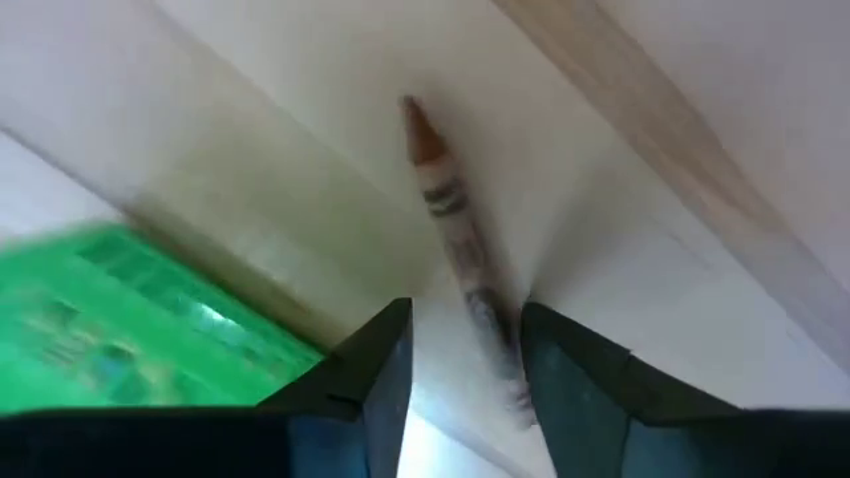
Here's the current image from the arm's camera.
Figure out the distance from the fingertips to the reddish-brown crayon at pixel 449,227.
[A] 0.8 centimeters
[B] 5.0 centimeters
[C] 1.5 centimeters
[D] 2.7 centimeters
[D]
